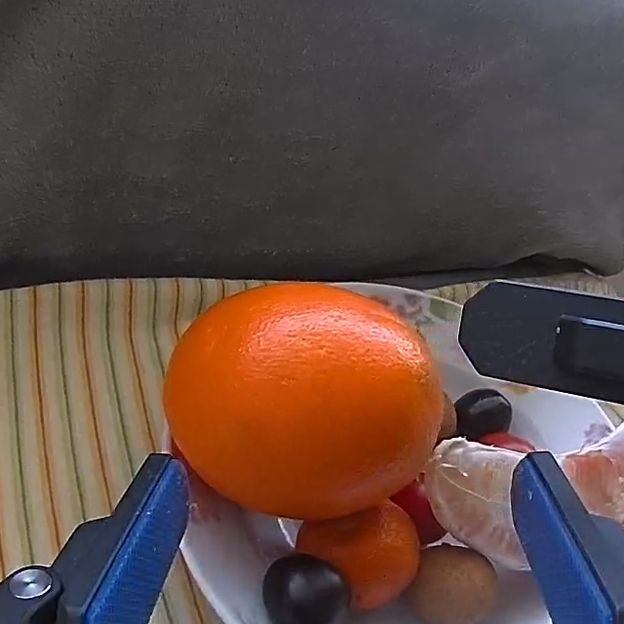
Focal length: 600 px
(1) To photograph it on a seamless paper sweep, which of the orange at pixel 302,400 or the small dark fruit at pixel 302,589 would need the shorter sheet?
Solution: The small dark fruit
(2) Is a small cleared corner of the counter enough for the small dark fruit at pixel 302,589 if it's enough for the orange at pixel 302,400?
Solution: Yes
